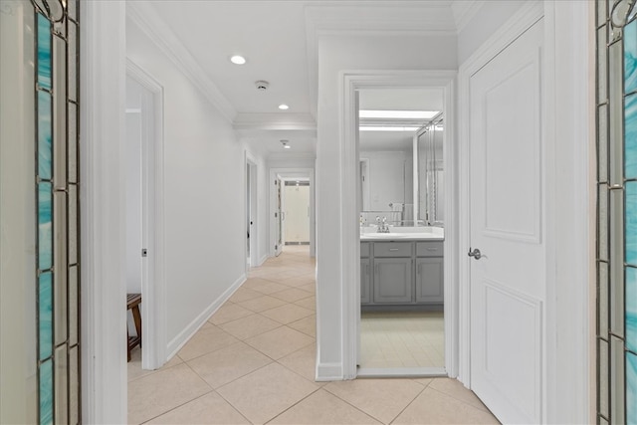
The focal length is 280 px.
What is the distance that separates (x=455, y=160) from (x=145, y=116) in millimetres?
2236

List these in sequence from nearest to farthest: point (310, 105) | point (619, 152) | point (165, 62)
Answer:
point (619, 152)
point (165, 62)
point (310, 105)

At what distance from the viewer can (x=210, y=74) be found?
9.12ft

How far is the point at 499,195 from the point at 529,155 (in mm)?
263

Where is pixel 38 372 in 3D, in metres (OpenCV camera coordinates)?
(-0.46, 0.26, 0.46)

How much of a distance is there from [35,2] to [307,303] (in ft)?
11.3

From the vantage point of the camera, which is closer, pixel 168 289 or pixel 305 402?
pixel 305 402

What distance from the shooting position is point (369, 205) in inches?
159

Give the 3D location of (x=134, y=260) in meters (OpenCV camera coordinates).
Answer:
(-1.76, 0.46, 2.72)

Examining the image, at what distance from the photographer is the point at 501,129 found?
151 cm

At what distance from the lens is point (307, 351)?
2.29m

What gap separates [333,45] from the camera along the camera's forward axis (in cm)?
192

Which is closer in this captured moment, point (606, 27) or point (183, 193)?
point (606, 27)

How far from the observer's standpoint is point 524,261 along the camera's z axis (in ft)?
4.44

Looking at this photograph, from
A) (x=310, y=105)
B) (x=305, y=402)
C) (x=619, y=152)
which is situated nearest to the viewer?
(x=619, y=152)

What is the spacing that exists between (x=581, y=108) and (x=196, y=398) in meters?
2.21

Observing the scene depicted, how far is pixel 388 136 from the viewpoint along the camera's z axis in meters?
3.84

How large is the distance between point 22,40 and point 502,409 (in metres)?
2.21

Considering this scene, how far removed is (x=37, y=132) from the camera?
462 mm

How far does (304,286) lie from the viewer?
170 inches

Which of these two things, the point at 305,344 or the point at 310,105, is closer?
the point at 305,344

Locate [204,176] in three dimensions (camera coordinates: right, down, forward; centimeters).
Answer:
(-120, -38, 299)

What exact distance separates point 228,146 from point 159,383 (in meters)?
2.80
